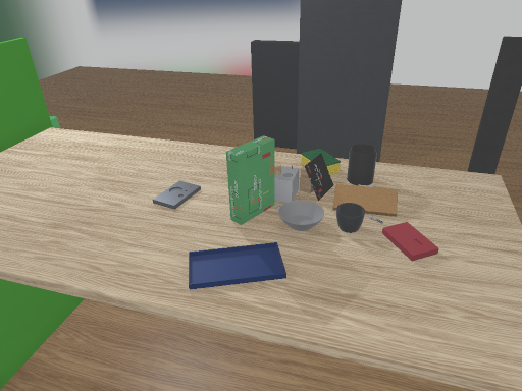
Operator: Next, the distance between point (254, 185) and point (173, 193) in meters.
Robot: about 0.268 m
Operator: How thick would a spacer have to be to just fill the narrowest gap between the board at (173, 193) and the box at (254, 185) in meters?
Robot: about 0.164 m
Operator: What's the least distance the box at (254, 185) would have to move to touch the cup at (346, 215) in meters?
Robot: about 0.179 m
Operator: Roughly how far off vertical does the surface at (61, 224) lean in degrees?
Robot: about 90°
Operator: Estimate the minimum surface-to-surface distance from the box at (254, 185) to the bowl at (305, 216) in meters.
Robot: about 0.052 m
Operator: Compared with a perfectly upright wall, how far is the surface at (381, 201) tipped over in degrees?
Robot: about 63°
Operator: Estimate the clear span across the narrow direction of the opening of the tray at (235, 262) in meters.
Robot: about 0.105 m
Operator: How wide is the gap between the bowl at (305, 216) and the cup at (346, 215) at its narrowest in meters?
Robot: about 0.029 m
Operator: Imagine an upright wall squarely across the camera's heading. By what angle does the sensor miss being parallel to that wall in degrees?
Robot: about 31°
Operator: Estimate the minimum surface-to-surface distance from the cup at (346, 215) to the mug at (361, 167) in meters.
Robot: about 0.185 m
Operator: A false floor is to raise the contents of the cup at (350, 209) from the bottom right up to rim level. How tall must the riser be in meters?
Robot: about 0.046 m
